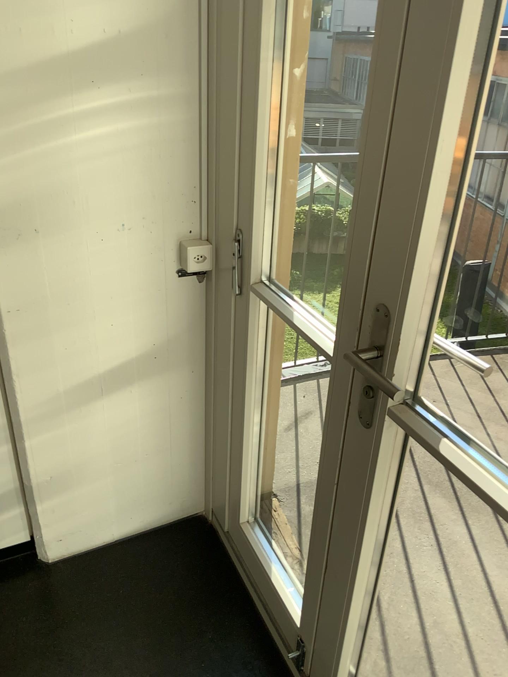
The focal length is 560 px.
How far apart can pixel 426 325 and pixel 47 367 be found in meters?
1.01

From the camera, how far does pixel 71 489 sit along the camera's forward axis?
1.68m

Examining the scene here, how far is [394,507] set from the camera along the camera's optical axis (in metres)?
1.96

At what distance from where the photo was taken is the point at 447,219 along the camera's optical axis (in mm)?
808

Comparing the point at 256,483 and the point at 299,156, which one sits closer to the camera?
the point at 299,156

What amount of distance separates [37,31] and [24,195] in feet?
1.10

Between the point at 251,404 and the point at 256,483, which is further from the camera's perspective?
the point at 256,483

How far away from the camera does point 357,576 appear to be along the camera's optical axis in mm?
1137

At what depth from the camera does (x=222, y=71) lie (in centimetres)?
125

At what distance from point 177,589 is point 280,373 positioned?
73 cm

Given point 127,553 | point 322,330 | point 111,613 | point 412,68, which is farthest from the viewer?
point 127,553

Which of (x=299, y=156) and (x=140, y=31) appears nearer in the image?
(x=140, y=31)

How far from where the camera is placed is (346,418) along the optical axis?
1.03m

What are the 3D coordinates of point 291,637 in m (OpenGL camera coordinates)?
(0.09, -0.78, -1.46)

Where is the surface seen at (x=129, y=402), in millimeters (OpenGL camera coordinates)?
(-364, -190, -1632)

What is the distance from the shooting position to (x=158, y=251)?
147 centimetres

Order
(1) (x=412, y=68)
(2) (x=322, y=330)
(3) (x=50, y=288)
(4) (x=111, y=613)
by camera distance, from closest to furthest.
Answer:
(1) (x=412, y=68) → (2) (x=322, y=330) → (3) (x=50, y=288) → (4) (x=111, y=613)

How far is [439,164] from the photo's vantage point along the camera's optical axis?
0.75 meters

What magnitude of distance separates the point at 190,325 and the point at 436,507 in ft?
3.69

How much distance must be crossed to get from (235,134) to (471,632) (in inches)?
58.1

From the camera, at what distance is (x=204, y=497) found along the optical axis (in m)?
1.91

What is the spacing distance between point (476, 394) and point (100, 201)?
178 centimetres

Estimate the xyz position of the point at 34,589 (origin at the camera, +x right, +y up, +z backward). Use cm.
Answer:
(-65, -75, -166)
